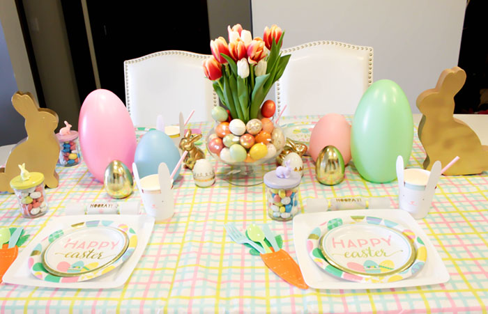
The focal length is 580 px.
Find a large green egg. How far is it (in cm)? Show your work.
Position in the image: (381, 131)
Edge pixels: (375, 182), (388, 79)
Apparent size = sqrt((388 - 375)**2 + (182 - 79)**2) = 104 px
True size ~ 24.4 cm
Depth = focal length * true size / apparent size = 580 * 24.4 / 104 = 136.1 cm
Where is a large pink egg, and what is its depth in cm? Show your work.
Position in the image: (105, 132)
Edge pixels: (102, 89), (102, 181)
Apparent size = 181 - 89 = 92 px
True size ~ 22.8 cm
Depth = focal length * true size / apparent size = 580 * 22.8 / 92 = 143.7 cm
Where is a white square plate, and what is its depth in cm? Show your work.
Position in the image: (334, 283)
Edge pixels: (294, 242), (443, 263)
Apparent size = sqrt((443 - 294)**2 + (263 - 242)**2) = 150 px
True size ~ 28.7 cm
Depth = focal length * true size / apparent size = 580 * 28.7 / 150 = 111.0 cm
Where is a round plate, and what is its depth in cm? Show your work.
Position in the image: (367, 250)
Edge pixels: (307, 242), (425, 256)
Apparent size = sqrt((425 - 307)**2 + (256 - 242)**2) = 119 px
True size ~ 23.2 cm
Depth = focal length * true size / apparent size = 580 * 23.2 / 119 = 113.1 cm
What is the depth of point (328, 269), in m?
1.08
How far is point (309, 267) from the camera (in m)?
1.10
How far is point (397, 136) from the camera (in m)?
1.35
